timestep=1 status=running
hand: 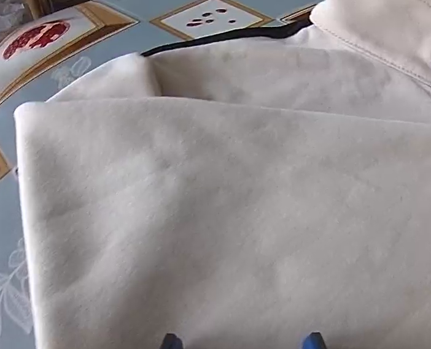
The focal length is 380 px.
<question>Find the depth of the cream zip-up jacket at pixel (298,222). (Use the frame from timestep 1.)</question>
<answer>145 millimetres</answer>
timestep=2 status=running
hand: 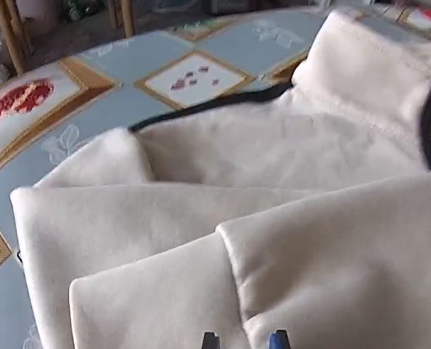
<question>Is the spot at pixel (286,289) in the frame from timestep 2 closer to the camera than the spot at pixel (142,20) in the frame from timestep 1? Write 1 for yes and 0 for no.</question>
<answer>1</answer>
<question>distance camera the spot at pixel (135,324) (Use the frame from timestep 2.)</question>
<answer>131 millimetres</answer>
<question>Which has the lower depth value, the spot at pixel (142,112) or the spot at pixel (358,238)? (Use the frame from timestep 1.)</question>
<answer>The spot at pixel (358,238)</answer>
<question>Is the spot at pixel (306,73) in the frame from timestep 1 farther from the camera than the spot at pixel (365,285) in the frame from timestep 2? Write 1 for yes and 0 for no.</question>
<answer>1</answer>
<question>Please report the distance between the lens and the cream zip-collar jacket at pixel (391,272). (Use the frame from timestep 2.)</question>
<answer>152 millimetres</answer>
